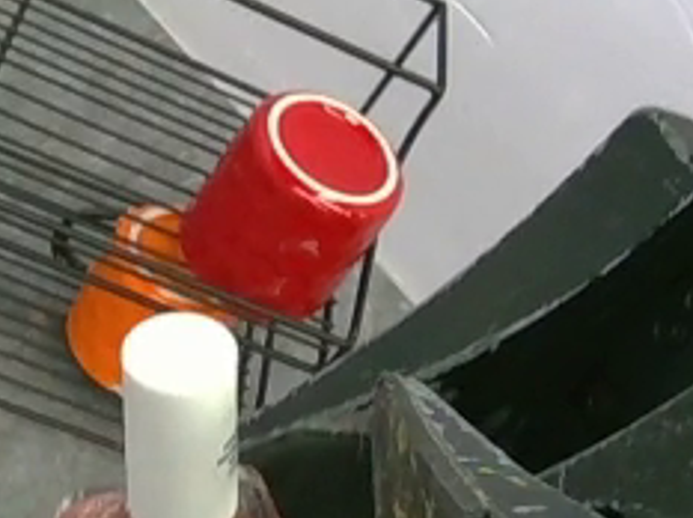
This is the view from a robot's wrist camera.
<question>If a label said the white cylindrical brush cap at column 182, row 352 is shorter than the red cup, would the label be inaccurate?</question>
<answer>no</answer>
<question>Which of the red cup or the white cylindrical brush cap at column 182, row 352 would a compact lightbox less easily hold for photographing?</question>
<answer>the red cup</answer>
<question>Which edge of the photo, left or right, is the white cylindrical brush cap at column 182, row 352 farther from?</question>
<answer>right</answer>
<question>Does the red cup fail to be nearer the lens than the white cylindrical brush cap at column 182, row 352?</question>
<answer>yes</answer>
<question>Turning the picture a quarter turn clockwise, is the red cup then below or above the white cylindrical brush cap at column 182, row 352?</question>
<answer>below</answer>
